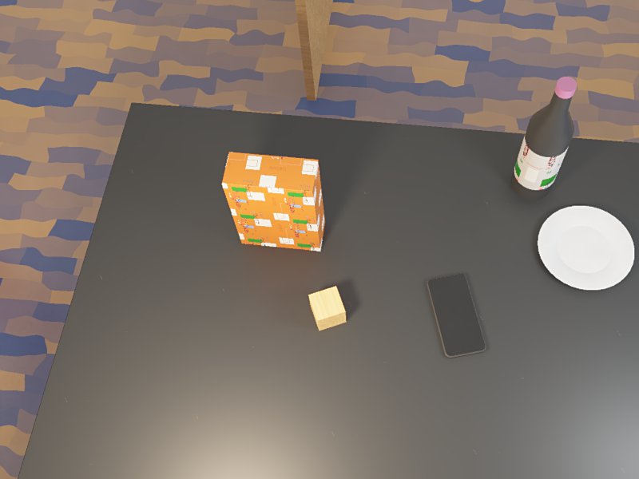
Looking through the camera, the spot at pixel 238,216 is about 1.35 m away.
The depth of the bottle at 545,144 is 1.29 m.
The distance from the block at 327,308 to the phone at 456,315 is 0.23 m.
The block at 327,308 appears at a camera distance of 1.32 m.
